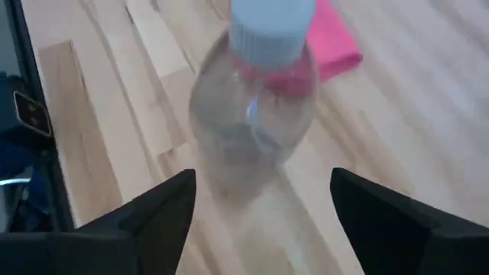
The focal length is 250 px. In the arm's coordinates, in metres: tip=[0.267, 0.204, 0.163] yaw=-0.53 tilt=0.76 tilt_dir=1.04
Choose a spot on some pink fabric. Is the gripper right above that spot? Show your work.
Pink fabric: at (331, 41)
Where the gripper would land: (253, 217)
Error right in the picture ≈ 0.111 m
Error up in the picture ≈ 0.228 m
Picture right, in the arm's axes = (cos(yaw), sin(yaw)) = (cos(-0.53), sin(-0.53)) = (0.863, -0.506)
Picture up, in the arm's axes = (-sin(yaw), cos(yaw)) = (0.506, 0.863)
Move = error right · picture right + error up · picture up = 0.111 · (0.863, -0.506) + 0.228 · (0.506, 0.863) = (0.211, 0.141) m
Target = tip + move = (0.267, 0.204) + (0.211, 0.141) = (0.478, 0.345) m
Length of the move = √(0.211² + 0.141²) = 0.254 m
Lined up (within 0.02 m)? 0.254 ≥ 0.02, so no
